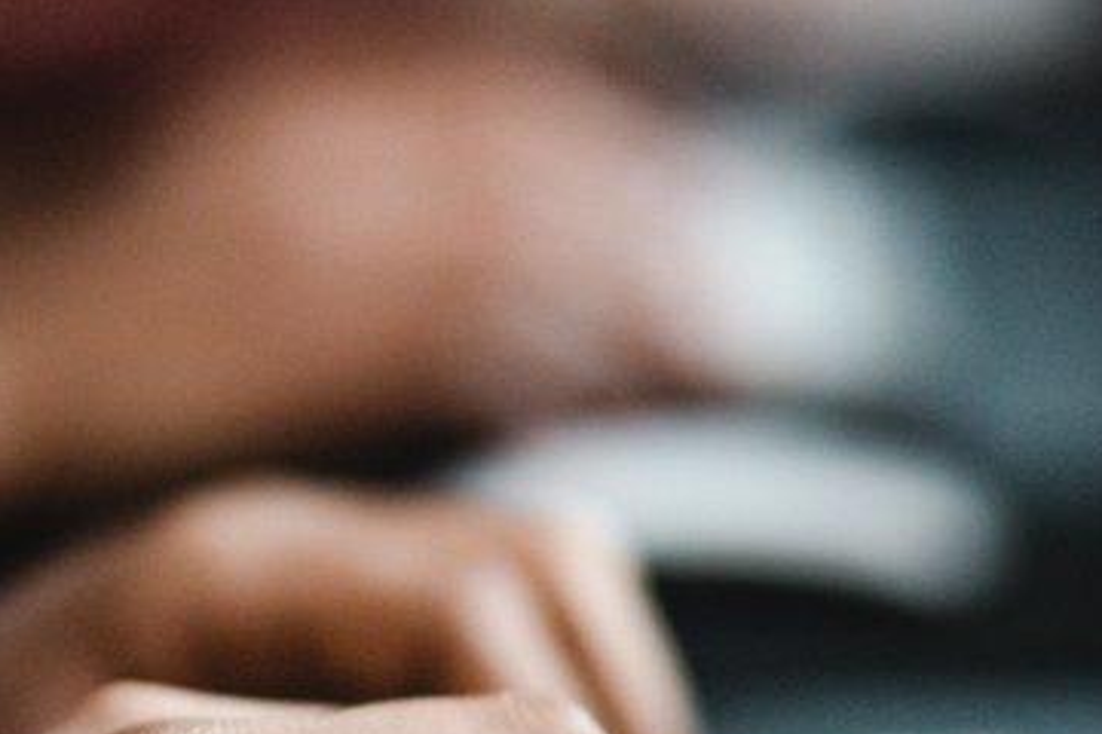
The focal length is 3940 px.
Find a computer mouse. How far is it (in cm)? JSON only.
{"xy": [769, 506], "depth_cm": 79.8}
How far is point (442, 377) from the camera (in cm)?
91.1
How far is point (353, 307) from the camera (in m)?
0.93
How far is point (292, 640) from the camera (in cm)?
66.5
